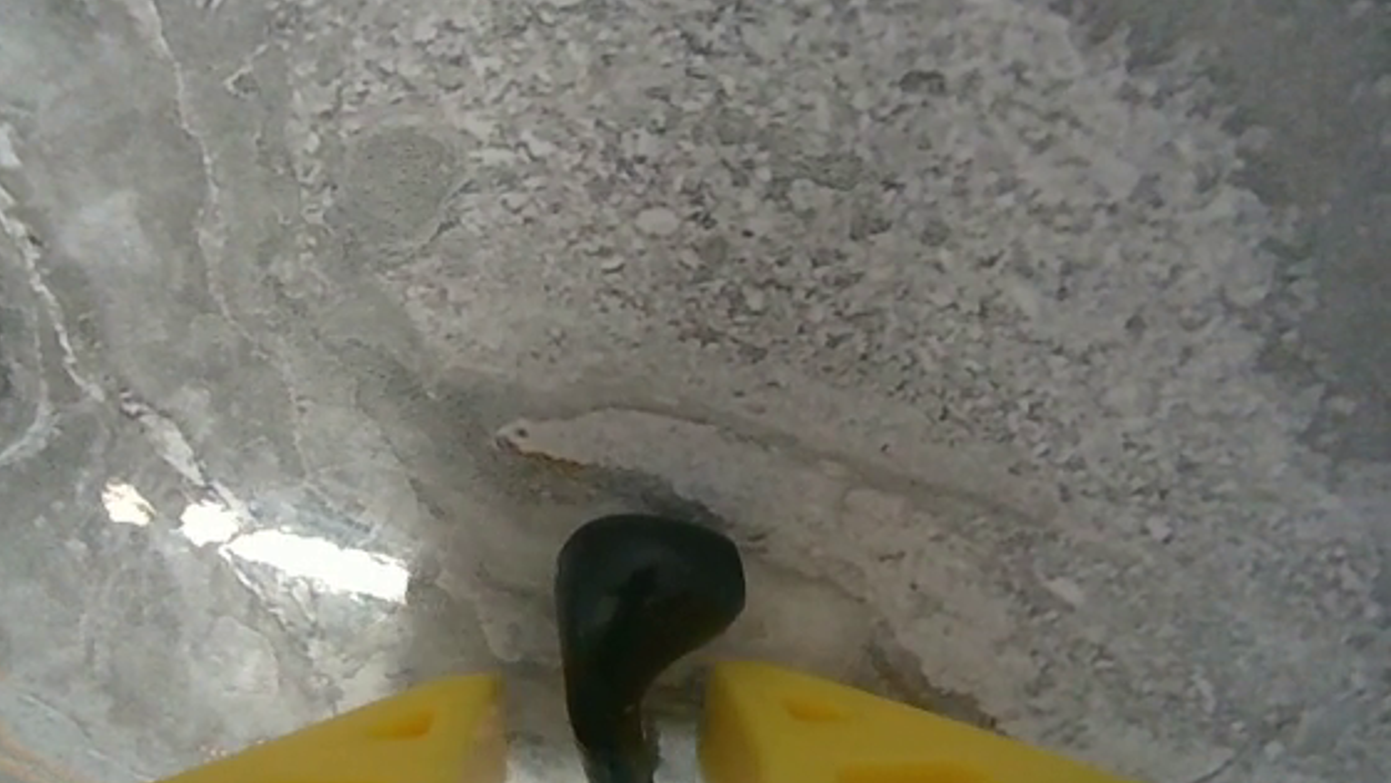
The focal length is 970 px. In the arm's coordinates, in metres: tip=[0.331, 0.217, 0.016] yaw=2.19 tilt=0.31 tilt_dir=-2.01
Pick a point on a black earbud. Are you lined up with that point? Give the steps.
Black earbud: pixel (649, 585)
Where the gripper would land: (611, 710)
Error right in the picture ≈ 0.004 m
Error up in the picture ≈ 0.017 m
Picture right, in the arm's axes = (cos(yaw), sin(yaw)) = (cos(2.19), sin(2.19)) = (-0.580, 0.814)
Picture up, in the arm's axes = (-sin(yaw), cos(yaw)) = (-0.814, -0.580)
Move = error right × picture right + error up × picture up = 0.004 × (-0.580, 0.814) + 0.017 × (-0.814, -0.580) = (-0.016, -0.007) m
Target = tip + move = (0.331, 0.217) + (-0.016, -0.007) = (0.315, 0.210) m
Length of the move = √((-0.016)² + (-0.007)²) = 0.017 m
Lined up (within 0.02 m)? 0.017 < 0.02, so yes
